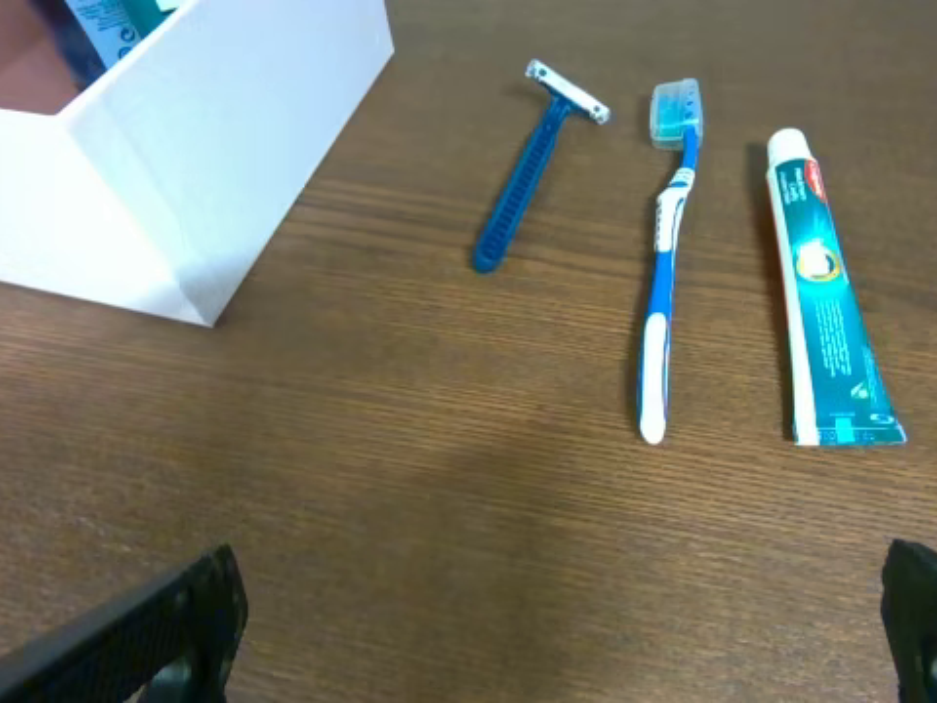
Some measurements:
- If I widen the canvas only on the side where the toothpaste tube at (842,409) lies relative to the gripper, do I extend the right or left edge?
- Right.
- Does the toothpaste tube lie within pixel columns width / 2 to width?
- Yes.
